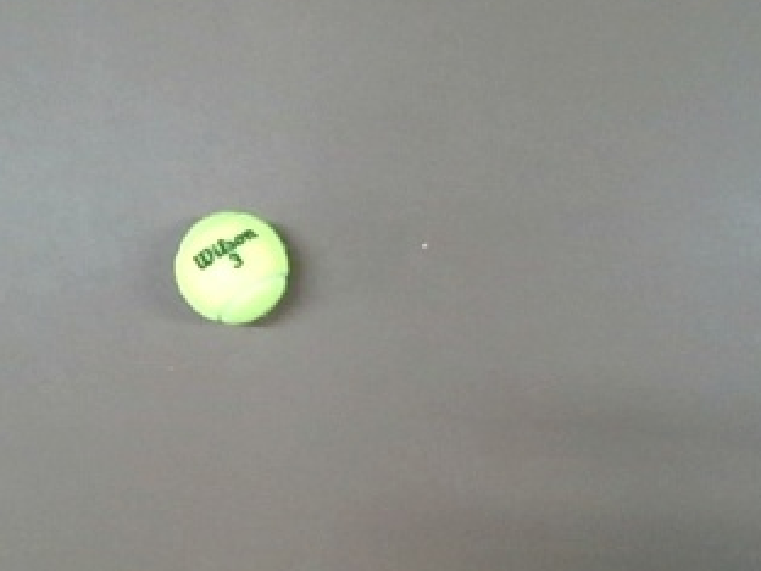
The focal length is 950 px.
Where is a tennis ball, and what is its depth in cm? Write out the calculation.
Pixel: (230, 262)
Opposite edges: (176, 268), (289, 268)
Span in pixels = 289 − 176 = 113 px
Physical span ≈ 6.8 cm
Distance = focal length × physical span ÷ span in pixels = 950 × 6.8 ÷ 113 = 57.2 cm
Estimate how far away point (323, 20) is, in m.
0.605
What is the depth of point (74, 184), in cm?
61.9
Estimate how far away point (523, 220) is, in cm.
61.0
